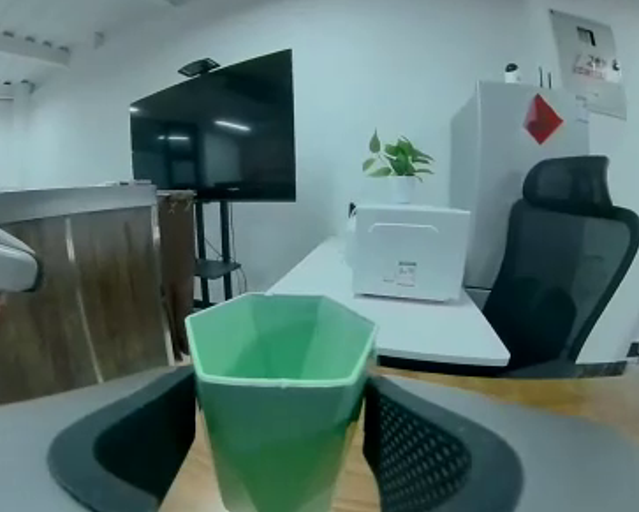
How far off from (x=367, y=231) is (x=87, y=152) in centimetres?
311.8

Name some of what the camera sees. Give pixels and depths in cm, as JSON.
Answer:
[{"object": "cup", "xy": [280, 405], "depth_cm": 6.5}]

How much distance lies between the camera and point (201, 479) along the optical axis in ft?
0.823

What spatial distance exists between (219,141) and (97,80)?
2.272 metres

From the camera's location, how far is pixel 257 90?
1094 mm

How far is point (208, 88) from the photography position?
1172 millimetres

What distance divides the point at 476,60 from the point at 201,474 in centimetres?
208.2

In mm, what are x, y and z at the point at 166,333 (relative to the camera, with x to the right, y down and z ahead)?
(-656, 347, 1020)

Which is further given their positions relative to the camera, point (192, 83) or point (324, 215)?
point (324, 215)

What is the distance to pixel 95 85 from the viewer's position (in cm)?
189.1

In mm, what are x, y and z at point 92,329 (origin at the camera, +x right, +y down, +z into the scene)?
(-726, 253, 666)

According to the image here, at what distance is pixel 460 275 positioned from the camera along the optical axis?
0.691 metres

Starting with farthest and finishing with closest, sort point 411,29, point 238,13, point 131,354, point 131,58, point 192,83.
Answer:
point 131,58, point 238,13, point 411,29, point 192,83, point 131,354

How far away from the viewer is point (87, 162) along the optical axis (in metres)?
2.118

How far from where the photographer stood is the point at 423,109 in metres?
1.440

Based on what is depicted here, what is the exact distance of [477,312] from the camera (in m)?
0.677

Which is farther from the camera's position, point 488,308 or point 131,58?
point 131,58

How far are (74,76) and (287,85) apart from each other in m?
3.119
